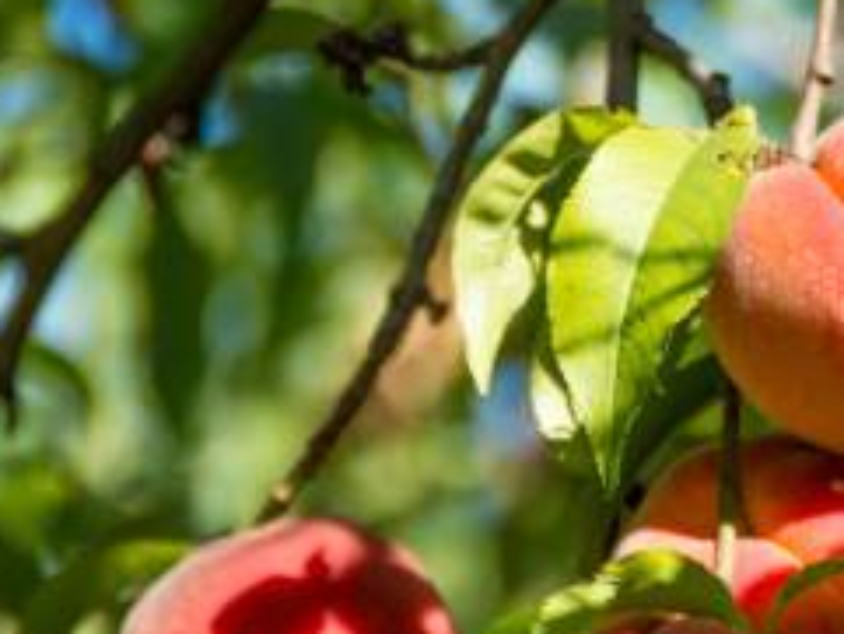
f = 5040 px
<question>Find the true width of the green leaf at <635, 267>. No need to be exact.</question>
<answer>approximately 29 mm</answer>
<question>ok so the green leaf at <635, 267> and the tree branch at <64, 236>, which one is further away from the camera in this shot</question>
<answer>the tree branch</answer>
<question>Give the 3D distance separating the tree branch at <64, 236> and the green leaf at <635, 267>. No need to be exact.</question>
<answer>approximately 270 mm</answer>
